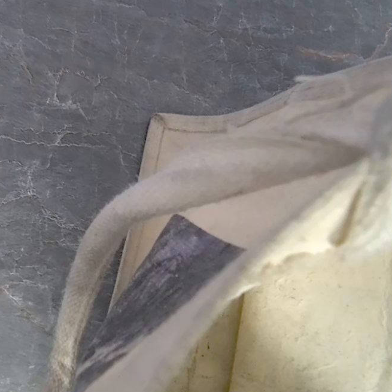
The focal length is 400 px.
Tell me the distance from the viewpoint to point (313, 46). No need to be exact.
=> around 43 centimeters
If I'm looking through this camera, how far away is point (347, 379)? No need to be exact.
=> around 33 centimeters
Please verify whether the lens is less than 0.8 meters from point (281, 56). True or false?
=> true
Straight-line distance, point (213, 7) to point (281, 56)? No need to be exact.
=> around 8 centimeters
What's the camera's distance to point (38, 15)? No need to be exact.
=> around 31 centimeters
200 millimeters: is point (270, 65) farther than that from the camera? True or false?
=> true
